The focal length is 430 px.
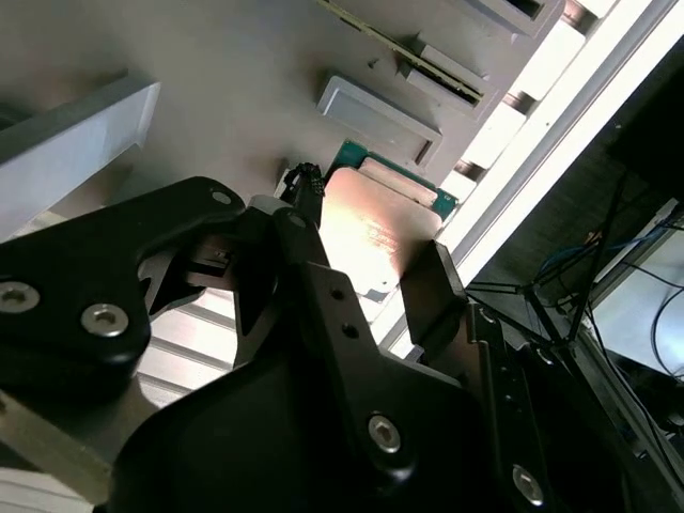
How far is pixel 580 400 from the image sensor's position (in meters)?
0.103

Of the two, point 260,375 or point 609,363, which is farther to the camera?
point 609,363

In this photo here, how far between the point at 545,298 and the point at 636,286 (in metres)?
0.231

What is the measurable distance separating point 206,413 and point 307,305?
29 millimetres

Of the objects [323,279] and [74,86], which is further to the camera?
[74,86]

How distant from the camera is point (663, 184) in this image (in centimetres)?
91.0

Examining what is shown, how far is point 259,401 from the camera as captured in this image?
69 millimetres

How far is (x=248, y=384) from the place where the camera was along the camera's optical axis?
0.071 m

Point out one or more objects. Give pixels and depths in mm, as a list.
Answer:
- cpu (374, 230): 151 mm

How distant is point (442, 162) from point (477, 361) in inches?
5.33

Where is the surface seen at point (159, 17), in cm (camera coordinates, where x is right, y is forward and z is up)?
(-7.7, 17.7, 10.0)

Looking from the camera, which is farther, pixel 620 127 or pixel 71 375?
pixel 620 127

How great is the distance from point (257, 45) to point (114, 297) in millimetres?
149

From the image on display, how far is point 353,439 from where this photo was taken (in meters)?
0.062

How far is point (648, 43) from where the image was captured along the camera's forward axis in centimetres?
18.7

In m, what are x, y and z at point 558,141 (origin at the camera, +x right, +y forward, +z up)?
(0.110, 0.212, 0.056)

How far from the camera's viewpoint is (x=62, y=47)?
18.4 centimetres

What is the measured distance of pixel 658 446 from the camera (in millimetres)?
896
